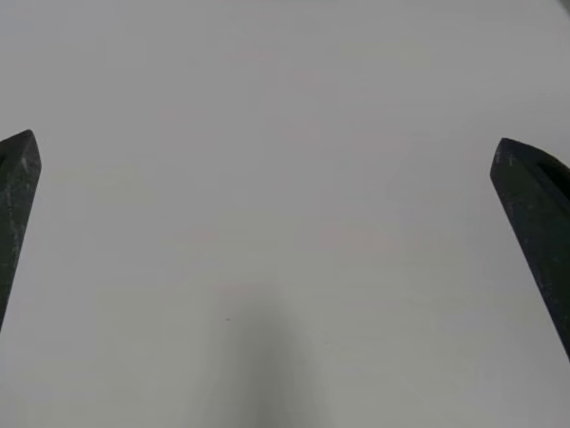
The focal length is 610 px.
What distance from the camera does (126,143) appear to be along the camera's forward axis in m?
0.262

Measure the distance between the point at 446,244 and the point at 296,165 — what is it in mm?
67

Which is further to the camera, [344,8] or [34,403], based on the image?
[344,8]

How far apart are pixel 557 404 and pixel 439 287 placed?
4.9 centimetres

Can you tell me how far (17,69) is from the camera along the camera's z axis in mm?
294

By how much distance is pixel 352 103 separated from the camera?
0.282 m

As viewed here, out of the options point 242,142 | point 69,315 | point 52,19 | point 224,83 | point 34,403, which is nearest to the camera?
point 34,403

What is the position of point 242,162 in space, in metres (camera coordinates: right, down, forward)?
(-0.018, -0.022, 0.257)

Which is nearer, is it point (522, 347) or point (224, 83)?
point (522, 347)

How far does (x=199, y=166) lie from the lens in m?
0.255

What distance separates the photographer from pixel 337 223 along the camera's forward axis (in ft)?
0.781

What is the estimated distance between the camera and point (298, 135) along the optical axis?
0.268 m

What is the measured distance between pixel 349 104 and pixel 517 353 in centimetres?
12.8

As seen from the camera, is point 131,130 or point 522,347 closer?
point 522,347

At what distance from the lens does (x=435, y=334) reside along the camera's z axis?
210 millimetres

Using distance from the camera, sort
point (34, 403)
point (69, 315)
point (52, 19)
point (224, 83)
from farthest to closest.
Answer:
point (52, 19) → point (224, 83) → point (69, 315) → point (34, 403)

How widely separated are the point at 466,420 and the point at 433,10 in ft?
0.726

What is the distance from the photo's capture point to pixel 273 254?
0.228m

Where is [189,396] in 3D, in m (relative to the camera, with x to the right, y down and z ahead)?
(-0.030, 0.056, 0.193)

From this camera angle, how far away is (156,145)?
0.261 metres

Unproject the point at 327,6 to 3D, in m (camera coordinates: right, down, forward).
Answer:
(0.023, -0.114, 0.334)

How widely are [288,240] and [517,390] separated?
88mm

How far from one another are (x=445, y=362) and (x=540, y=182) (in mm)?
108
